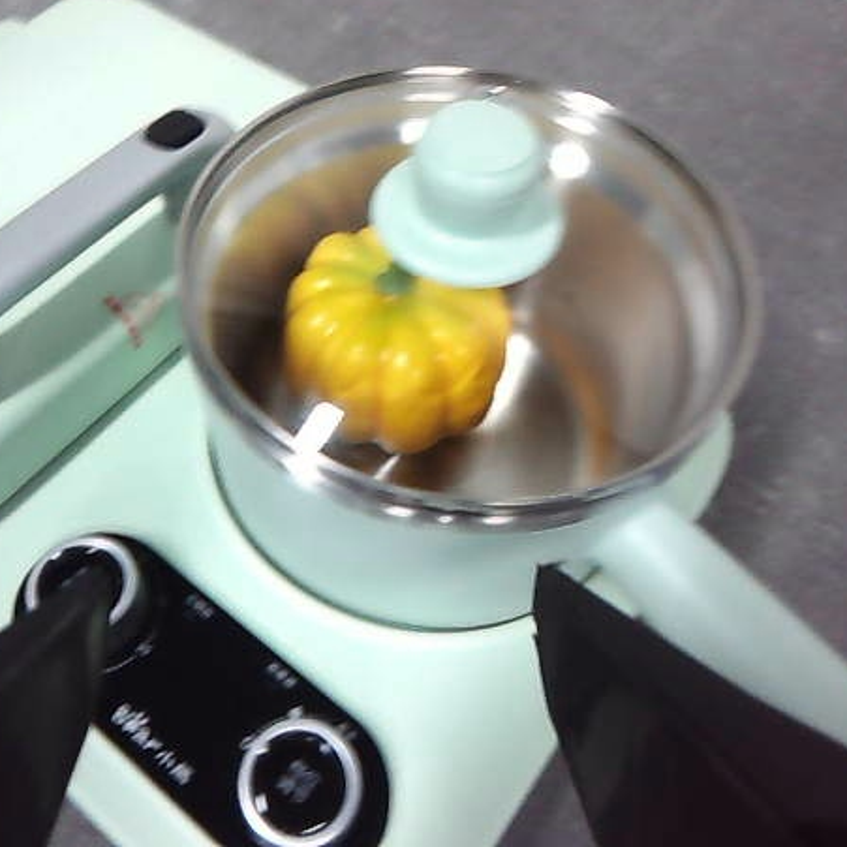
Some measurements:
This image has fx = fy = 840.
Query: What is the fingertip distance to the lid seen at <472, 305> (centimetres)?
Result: 17.0 cm in a straight line.
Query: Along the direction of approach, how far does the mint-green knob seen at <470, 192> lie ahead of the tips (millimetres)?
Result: I'd say 98 mm.
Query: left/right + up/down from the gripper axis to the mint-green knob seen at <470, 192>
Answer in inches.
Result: It's 1.4 in right and 1.7 in up in the gripper's frame.
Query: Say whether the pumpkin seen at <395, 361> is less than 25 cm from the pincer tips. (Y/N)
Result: Y
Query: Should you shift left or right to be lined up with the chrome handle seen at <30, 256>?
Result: From what I can see, left.
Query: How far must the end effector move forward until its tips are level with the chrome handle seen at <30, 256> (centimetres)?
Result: Close to 15.5 cm.
